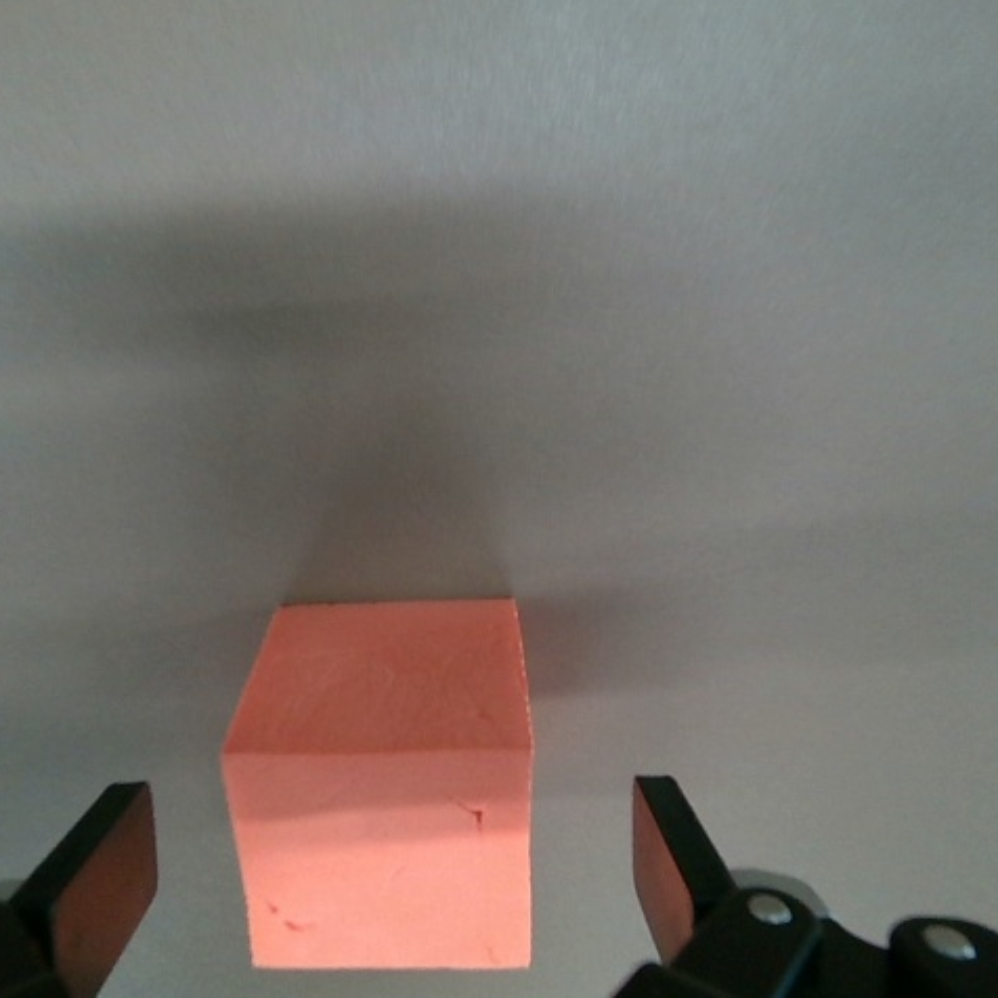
What's the sideways correction so the jaws line up with the orange block?
Answer:
0.3 cm left
Depth of the orange block from the viewer?
Answer:
~16.7 cm
